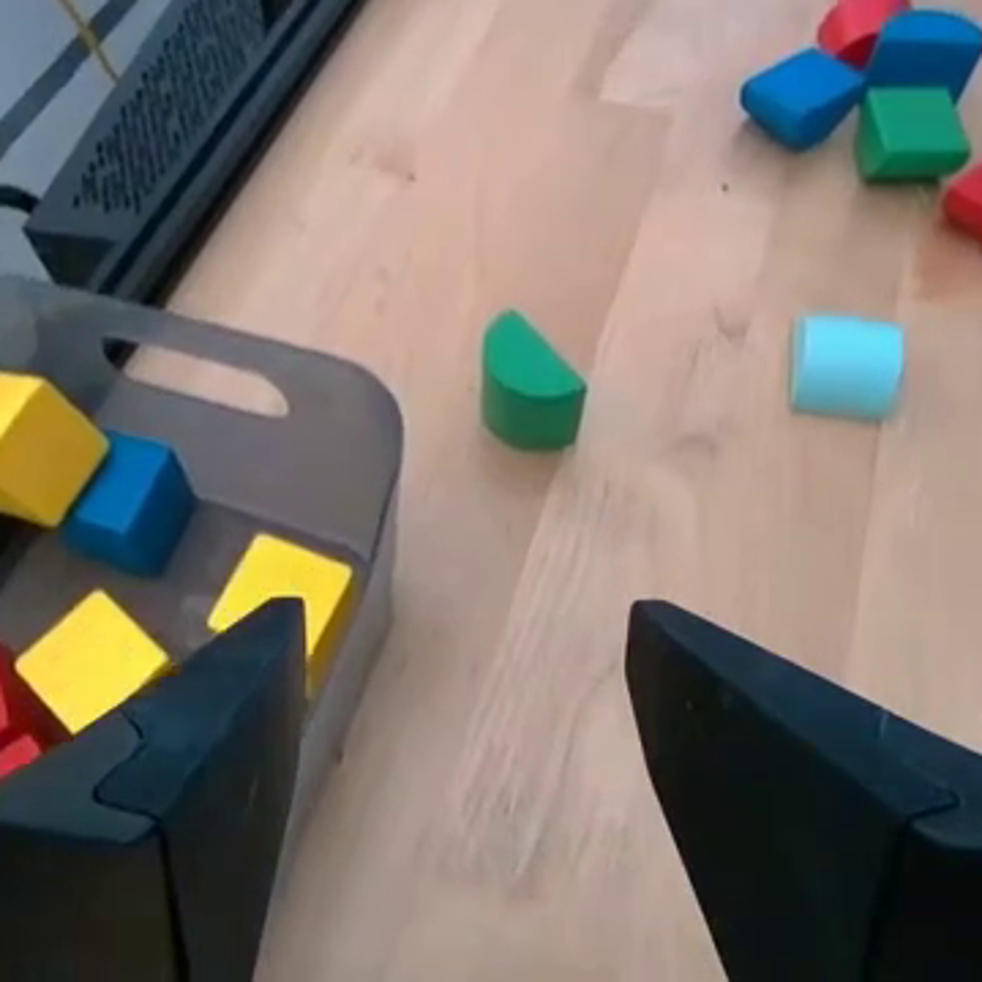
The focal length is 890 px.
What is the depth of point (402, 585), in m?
0.270
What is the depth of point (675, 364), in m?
0.303
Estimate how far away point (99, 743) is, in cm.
7.0
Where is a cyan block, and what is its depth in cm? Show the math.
Pixel: (846, 366)
Edges: (792, 361), (900, 373)
Apparent size = sqrt((900 - 792)^2 + (373 - 361)^2) = 109 px
Real size: about 3.2 cm
Distance from the camera = focal length * real size / apparent size = 890 * 3.2 / 109 = 26.1 cm
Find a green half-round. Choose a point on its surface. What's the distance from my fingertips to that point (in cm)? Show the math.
Where the fingertips would meet: at (468, 654), depth: about 11.0 cm
Green half-round: at (536, 383), depth: about 26.7 cm
Forward = object depth - fingertip depth = 26.7 - 11.0 = 15.7 cm
Right of the fingertips: about 3.5 cm
Down from the fingertips: about -5.4 cm
Distance = sqrt(forward^2 + right^2 + down^2) = sqrt(15.7^2 + 3.5^2 + (-5.4)^2) = 17.0 cm
